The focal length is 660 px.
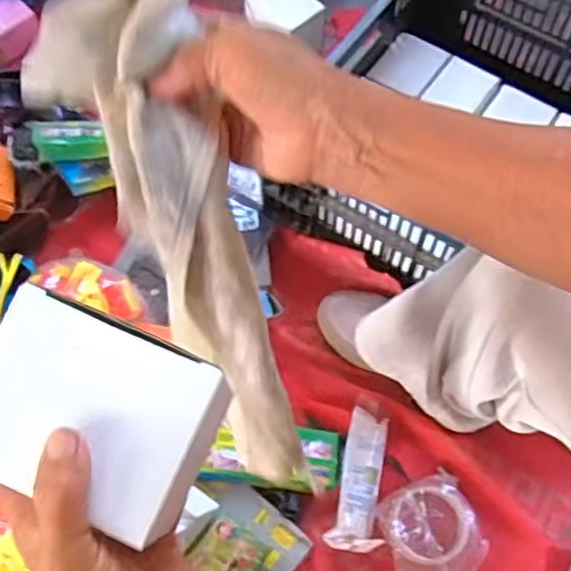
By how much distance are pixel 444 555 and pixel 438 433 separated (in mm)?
140

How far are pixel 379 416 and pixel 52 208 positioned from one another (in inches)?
20.01

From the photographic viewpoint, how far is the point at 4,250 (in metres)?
0.88

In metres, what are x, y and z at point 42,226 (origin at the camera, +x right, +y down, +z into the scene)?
(-0.322, -0.077, 0.889)

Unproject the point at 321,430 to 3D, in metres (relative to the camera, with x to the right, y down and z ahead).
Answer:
(0.043, 0.172, 0.774)

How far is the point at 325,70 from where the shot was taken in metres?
0.33

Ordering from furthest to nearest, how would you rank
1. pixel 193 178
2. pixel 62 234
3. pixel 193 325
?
pixel 62 234 > pixel 193 325 > pixel 193 178

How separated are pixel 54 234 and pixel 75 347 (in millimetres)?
670

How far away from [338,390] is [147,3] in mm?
564

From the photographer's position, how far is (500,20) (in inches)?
36.99

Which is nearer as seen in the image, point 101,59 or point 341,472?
point 101,59

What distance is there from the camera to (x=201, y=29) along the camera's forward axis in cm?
34.3

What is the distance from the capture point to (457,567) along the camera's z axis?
27.68 inches

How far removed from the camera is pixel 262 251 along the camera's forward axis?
84.9 cm

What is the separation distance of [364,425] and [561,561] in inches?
10.30

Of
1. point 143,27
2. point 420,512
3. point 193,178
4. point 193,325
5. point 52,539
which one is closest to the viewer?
point 52,539

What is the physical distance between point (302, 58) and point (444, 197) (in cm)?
9.7

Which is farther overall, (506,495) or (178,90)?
(506,495)

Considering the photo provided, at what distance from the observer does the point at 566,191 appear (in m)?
0.33

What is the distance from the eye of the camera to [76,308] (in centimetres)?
28.2

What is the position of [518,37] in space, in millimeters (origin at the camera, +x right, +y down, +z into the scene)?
(313, -329, 943)

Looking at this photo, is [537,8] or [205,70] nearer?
[205,70]

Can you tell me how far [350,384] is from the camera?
2.634 feet
